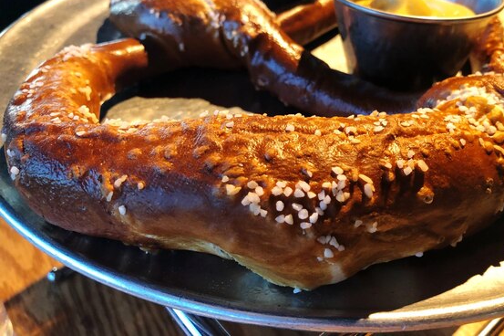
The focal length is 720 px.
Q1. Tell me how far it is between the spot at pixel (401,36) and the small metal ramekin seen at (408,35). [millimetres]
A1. ~3 mm

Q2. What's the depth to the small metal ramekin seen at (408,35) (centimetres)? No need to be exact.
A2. ~26 cm

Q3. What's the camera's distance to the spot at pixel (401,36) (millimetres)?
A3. ~260 mm

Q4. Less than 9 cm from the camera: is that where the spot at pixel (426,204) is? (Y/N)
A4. N

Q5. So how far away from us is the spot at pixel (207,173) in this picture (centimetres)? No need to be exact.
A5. ~21 cm

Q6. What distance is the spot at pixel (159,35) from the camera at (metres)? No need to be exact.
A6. ~0.28 m

